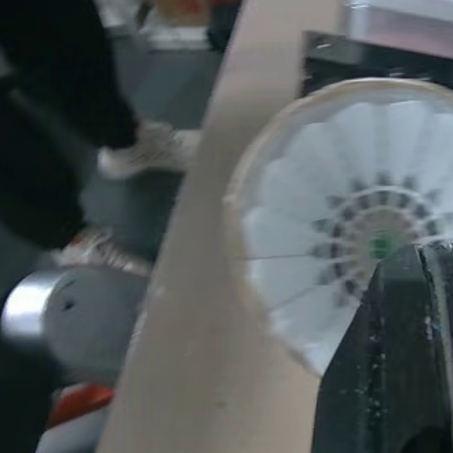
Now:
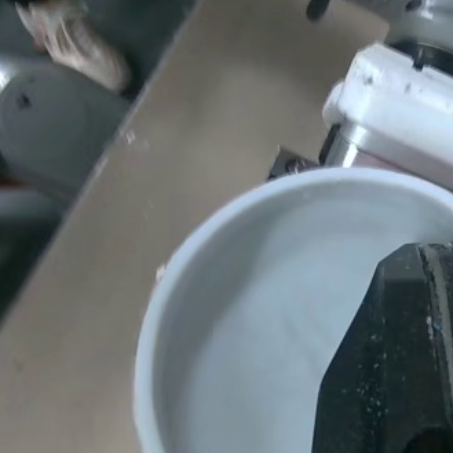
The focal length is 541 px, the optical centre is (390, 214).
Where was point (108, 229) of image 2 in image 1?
[157, 375]
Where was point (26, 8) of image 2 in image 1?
[61, 250]
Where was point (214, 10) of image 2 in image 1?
[204, 165]
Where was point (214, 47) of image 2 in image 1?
[211, 194]
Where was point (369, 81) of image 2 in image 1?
moved
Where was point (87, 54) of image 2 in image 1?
[120, 271]
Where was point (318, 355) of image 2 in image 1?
hidden
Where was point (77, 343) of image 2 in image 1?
out of view
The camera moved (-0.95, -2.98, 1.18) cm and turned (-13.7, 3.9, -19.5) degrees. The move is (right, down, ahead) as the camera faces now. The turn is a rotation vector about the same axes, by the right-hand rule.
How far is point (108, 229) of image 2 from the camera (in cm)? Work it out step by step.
Match in image 1: (157, 375)
Lens distortion: small
With the camera's turn undone = (157, 375) rotated by (13.7, -3.9, 19.5) degrees = (99, 154)
Parallax in y = 154 - 229 = -75 px
Pixels from centre = 154 - 214 = -60 px
Depth = (focal length * move down - pixels from centre * move ahead) / parallax = (541 * (-2.98) - (-60) * 1.18) / (-75) = (-1612.18 - (-70.8)) / (-75) = -1541.38 / (-75) = 20.6 cm
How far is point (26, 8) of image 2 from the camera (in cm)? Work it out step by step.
Match in image 1: (61, 250)
Lens distortion: too large to triangulate
Depth ~ 88.5 cm
